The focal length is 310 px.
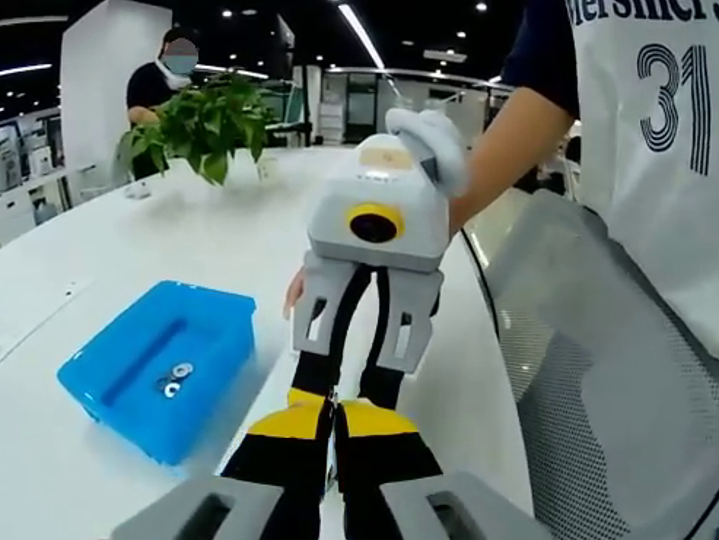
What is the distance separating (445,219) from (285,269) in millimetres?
317

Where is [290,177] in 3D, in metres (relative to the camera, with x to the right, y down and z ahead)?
(-0.227, -0.312, 0.982)

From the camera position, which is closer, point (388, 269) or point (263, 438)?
point (263, 438)

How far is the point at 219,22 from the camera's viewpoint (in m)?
2.87

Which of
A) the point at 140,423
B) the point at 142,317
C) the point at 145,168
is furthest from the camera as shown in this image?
the point at 145,168

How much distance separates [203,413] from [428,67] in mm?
6460

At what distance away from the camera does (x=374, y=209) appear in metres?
0.14

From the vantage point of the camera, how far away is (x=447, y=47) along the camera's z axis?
14.184 ft

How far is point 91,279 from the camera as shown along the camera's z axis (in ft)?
1.16

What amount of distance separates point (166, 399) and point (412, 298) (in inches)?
8.62

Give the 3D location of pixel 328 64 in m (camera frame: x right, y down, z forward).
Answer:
(-0.504, -4.016, 5.048)

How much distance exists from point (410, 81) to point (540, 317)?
6142mm

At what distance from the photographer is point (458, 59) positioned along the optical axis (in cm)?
457.1

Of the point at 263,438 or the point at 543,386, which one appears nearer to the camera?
the point at 263,438

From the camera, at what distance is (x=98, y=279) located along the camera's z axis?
14.06 inches

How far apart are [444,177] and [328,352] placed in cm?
11.3

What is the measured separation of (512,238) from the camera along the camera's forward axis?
0.41 metres

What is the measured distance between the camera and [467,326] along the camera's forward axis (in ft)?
1.12

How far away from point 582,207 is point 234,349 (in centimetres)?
41.4

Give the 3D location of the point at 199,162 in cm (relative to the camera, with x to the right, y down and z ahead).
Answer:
(-35.2, -24.0, 58.6)

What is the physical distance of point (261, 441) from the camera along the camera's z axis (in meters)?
0.08

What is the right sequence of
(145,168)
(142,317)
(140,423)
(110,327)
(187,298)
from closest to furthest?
(140,423)
(110,327)
(142,317)
(187,298)
(145,168)
